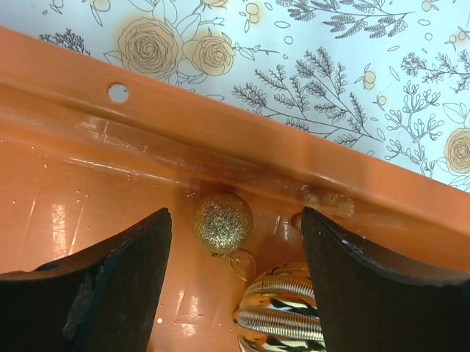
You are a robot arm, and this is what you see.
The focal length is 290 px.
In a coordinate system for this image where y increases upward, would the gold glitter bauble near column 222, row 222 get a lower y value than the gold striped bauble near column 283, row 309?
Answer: no
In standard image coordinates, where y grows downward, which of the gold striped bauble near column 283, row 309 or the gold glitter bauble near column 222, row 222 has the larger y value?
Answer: the gold striped bauble
